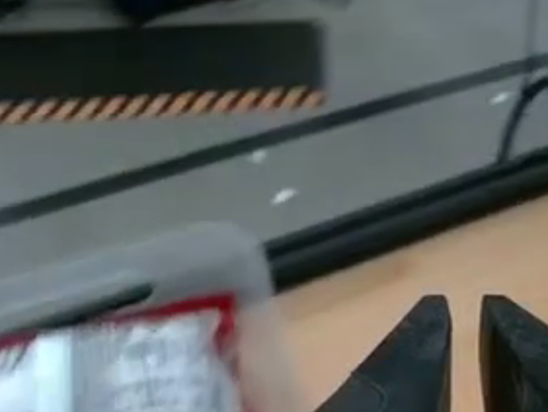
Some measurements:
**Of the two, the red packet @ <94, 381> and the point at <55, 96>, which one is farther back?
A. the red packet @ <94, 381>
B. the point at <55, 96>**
B

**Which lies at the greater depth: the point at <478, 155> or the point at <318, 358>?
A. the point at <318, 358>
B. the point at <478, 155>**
B

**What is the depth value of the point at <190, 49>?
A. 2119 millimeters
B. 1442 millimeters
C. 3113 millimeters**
A

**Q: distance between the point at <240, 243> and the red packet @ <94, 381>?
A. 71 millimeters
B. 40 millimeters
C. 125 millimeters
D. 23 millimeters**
A

